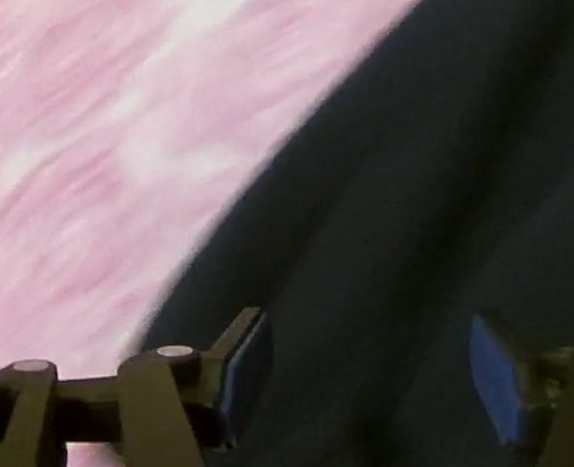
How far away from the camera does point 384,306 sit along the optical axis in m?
0.242

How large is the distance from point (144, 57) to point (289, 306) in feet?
0.595

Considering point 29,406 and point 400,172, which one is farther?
point 400,172

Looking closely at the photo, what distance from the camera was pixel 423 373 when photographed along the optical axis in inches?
9.06

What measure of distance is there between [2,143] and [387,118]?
234 millimetres

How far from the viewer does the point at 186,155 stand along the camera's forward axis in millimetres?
322

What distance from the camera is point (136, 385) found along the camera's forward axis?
100mm

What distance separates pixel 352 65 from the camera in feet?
1.021

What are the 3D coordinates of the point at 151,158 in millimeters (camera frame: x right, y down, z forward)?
(-68, -37, 328)

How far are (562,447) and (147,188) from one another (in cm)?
27.2

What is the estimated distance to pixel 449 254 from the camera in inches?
9.72

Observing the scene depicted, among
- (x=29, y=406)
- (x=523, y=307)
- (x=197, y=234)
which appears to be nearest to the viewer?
(x=29, y=406)

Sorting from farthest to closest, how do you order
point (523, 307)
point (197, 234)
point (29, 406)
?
point (197, 234), point (523, 307), point (29, 406)

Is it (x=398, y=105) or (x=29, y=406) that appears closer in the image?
(x=29, y=406)

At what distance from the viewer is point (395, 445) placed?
0.732ft

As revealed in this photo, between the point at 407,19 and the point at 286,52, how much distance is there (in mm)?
64

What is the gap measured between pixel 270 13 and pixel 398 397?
211 mm

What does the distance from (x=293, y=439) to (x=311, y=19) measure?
0.682ft

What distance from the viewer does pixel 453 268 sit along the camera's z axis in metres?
0.246

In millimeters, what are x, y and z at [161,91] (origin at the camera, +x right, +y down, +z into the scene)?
(-67, -73, 342)

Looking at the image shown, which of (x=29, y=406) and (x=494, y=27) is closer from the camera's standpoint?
(x=29, y=406)

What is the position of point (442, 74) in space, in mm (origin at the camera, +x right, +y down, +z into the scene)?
(65, -67, 271)

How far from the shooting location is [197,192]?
311 millimetres
